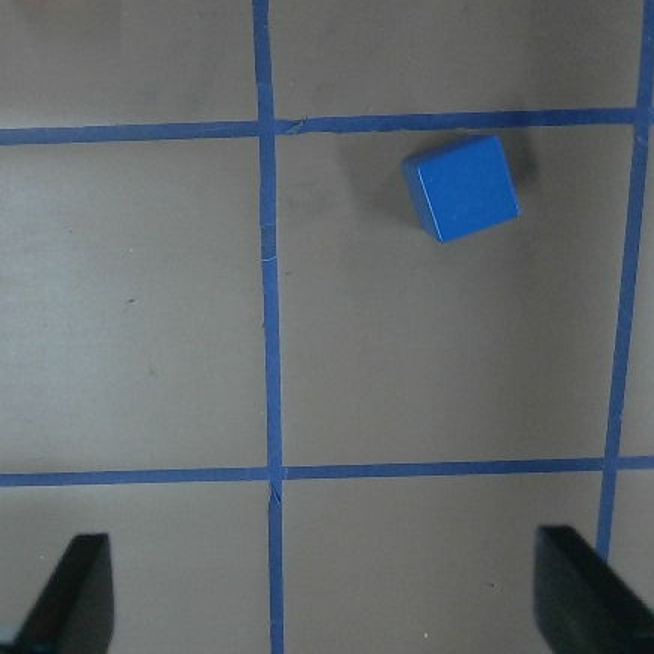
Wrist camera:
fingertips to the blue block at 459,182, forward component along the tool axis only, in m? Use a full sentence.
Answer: The fingertips would come level with the blue block at 459,182 after a forward move of 0.250 metres.
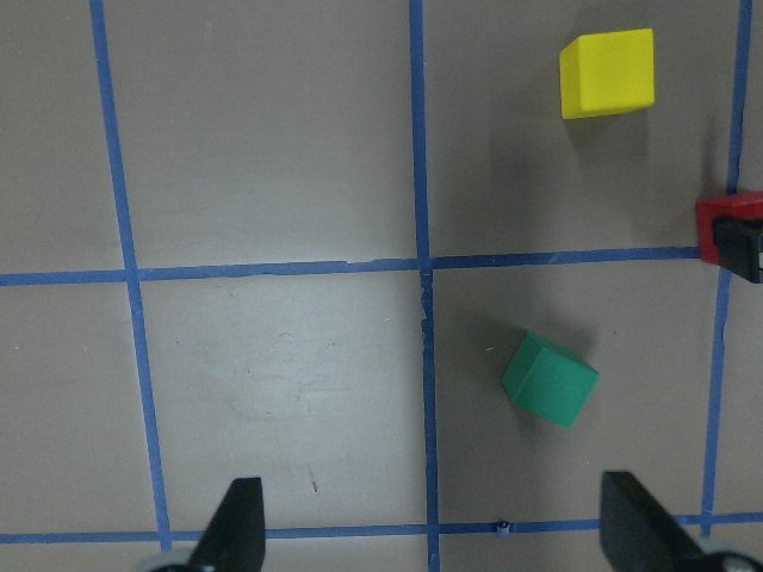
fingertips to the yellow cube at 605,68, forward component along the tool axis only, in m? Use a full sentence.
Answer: The fingertips would come level with the yellow cube at 605,68 after a forward move of 0.234 metres.
